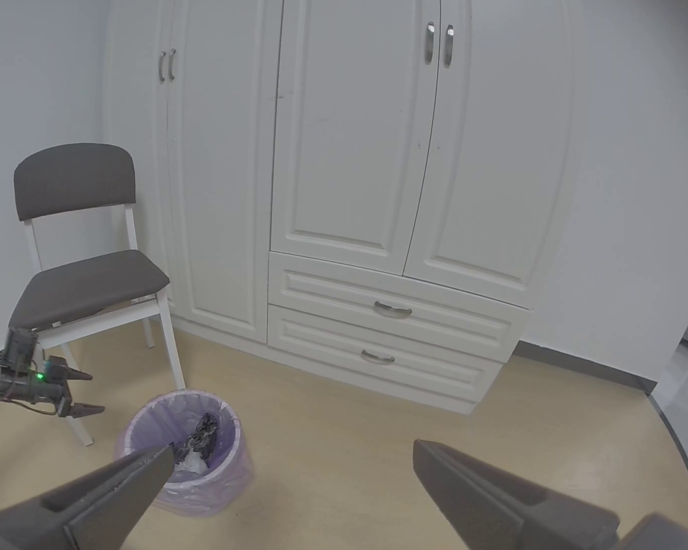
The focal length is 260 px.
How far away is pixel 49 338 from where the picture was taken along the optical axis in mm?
315

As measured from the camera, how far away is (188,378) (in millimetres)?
770

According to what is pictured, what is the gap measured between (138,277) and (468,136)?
864 mm

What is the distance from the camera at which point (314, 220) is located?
74.0 cm

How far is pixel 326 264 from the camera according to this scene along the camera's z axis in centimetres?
76.9

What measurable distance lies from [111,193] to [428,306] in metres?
1.015

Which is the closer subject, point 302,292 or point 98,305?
point 98,305

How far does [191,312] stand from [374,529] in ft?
3.254

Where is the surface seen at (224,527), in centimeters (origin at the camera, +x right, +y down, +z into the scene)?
(-24.0, 55.7, 37.4)

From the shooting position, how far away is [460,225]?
673mm

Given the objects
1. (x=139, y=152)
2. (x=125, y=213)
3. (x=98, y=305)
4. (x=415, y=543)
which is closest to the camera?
(x=98, y=305)

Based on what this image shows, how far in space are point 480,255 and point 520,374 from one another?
88.7cm

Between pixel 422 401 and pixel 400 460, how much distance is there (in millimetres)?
267

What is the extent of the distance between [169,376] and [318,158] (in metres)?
0.872

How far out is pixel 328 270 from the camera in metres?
0.775

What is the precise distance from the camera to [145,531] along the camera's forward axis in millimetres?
292

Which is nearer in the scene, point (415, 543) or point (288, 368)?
point (415, 543)

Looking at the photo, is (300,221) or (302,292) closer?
(300,221)

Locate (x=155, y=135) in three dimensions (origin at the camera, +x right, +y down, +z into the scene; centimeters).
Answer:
(-61.9, -51.5, 71.9)

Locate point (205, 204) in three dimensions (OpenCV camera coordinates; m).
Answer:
(-0.443, -0.247, 0.778)

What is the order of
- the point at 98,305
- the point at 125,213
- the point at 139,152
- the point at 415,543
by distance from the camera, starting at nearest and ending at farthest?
1. the point at 98,305
2. the point at 415,543
3. the point at 125,213
4. the point at 139,152

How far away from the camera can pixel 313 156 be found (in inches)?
26.82

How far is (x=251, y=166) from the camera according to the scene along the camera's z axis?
71.4 centimetres
